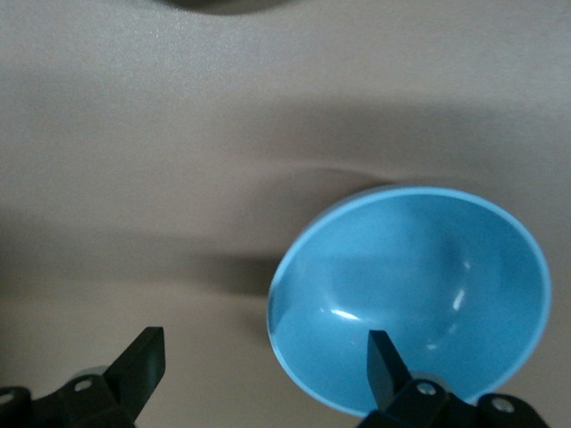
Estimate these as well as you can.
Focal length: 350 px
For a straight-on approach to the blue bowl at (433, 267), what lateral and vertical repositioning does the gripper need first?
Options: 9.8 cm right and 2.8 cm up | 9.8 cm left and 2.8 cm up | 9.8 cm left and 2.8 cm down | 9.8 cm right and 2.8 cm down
9.8 cm right and 2.8 cm up
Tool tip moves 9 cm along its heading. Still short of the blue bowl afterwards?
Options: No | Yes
No
